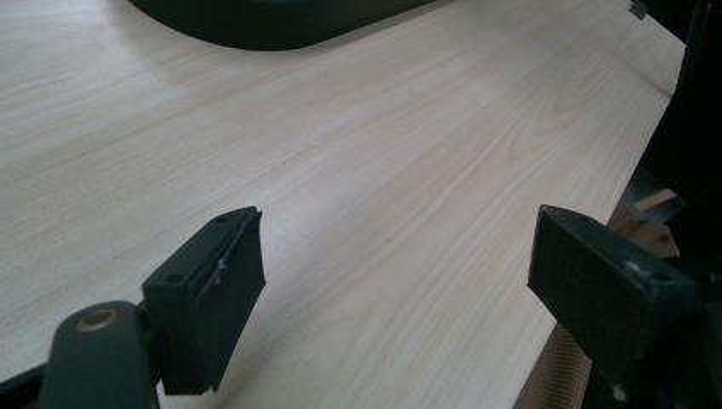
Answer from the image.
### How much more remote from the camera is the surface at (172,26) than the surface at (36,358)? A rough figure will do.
8 cm

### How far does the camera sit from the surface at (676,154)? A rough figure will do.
120 cm

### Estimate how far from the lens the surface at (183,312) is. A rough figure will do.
7 cm

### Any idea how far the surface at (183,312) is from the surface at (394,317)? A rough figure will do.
11 cm

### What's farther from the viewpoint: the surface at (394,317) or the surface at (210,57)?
the surface at (210,57)

